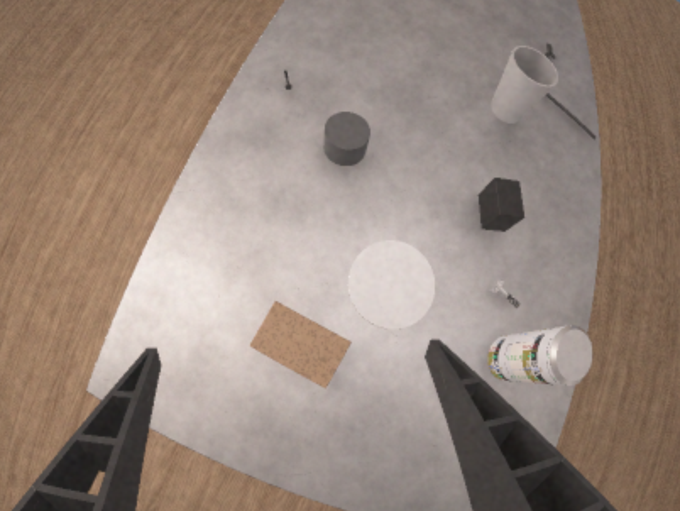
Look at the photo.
Comparing the cylinder at pixel (345, 137) with the box at pixel (300, 344), the object at greater depth is the cylinder.
The range from the camera to the can at pixel (542, 356) is 29.7 centimeters.
Depth comparison of the spot at pixel (2, 390) and the spot at pixel (631, 188): the farther is the spot at pixel (631, 188).
In this image, the depth of the cup at pixel (521, 88) is roughly 42.0 centimeters.
Comparing how far the coaster at pixel (391, 285) and the spot at pixel (619, 457) are from the camera, the farther is the spot at pixel (619, 457).
Between the block at pixel (501, 205) and the spot at pixel (388, 12), the one that lies farther from the camera is the spot at pixel (388, 12).
Out of the spot at pixel (136, 75) and the spot at pixel (540, 264), the one further from the camera is the spot at pixel (136, 75).
The bolt at pixel (503, 291) sits 41.9 centimeters from the camera.
